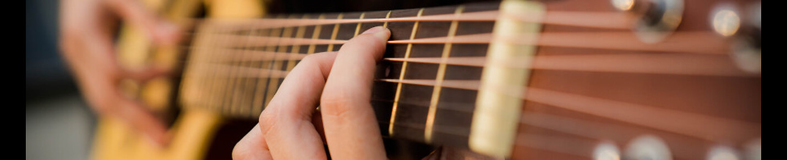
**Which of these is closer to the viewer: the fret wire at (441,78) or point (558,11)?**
point (558,11)

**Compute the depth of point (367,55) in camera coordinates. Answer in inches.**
8.9 inches

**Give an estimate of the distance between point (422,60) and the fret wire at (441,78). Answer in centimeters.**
1.1 centimeters

